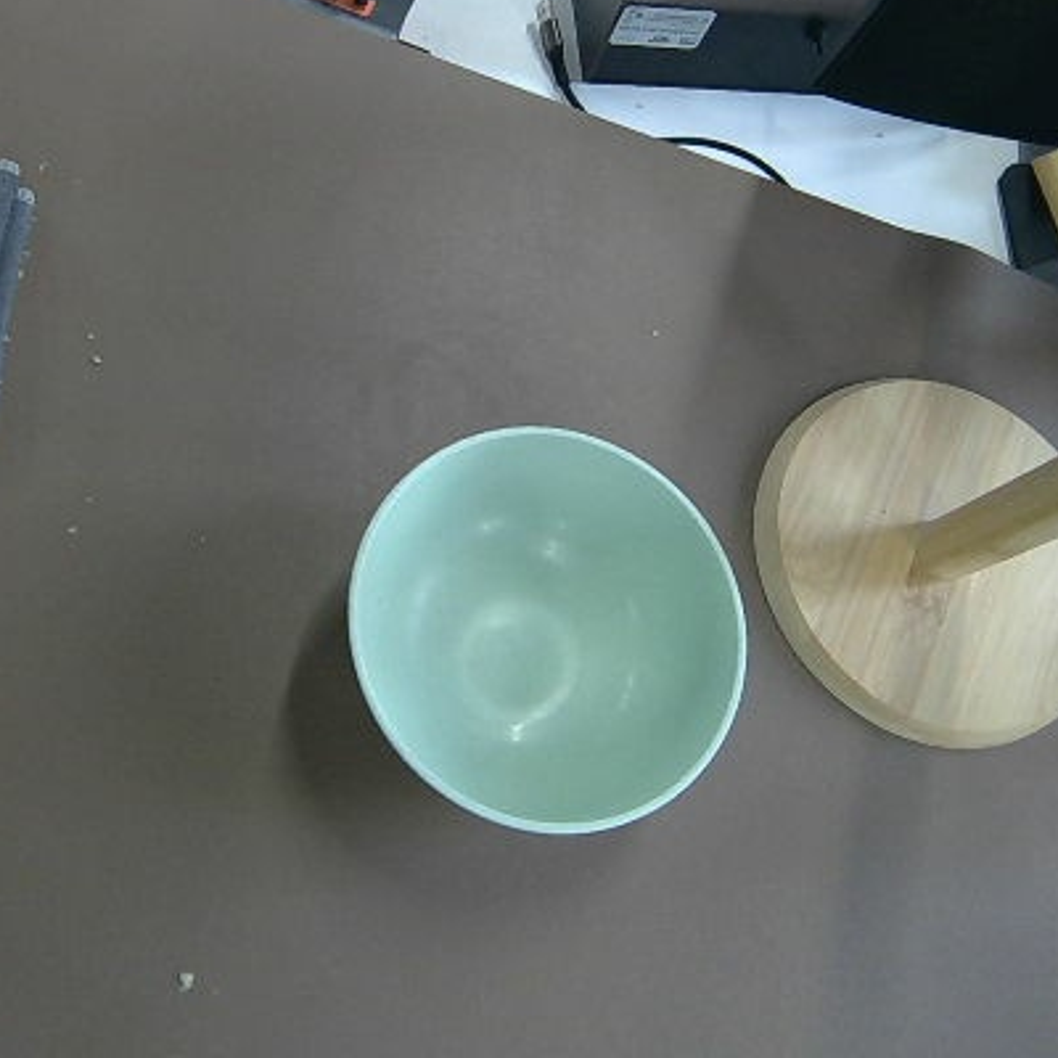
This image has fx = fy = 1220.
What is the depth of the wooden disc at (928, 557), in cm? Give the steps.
Real size ~ 14.9 cm
Edge pixels: (830, 394), (1032, 730)
Size in pixels = sqrt((1032 - 830)**2 + (730 - 394)**2) = 392 px
Depth = focal length * real size / size in pixels = 1220 * 14.9 / 392 = 46.4 cm
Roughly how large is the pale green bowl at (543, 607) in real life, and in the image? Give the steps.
Real size ~ 13.2 cm
Edge pixels: (547, 429), (547, 831)
Size in pixels = 831 - 429 = 402 px
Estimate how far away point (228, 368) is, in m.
0.476
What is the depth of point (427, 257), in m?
0.509
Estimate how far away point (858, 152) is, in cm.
69.6
